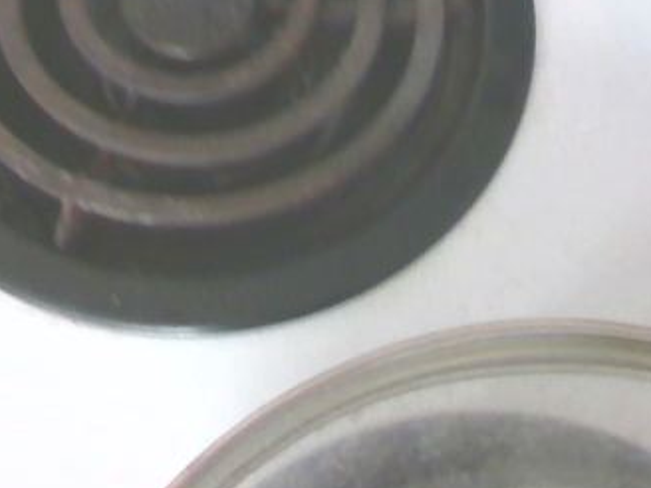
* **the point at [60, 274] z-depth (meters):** 0.312
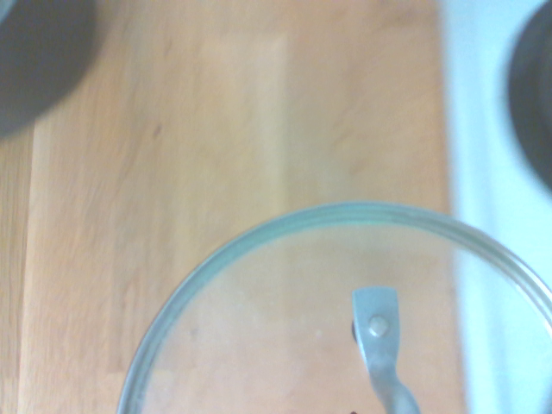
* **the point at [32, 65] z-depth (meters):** 0.325
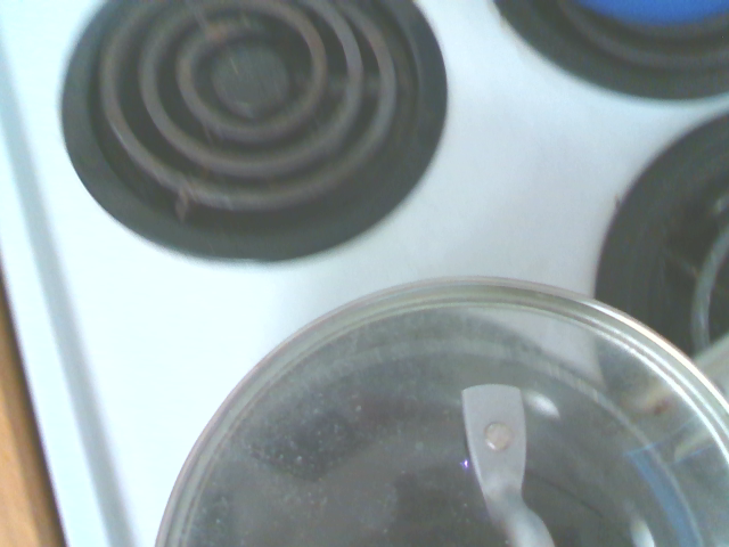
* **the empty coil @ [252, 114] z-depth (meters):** 0.332
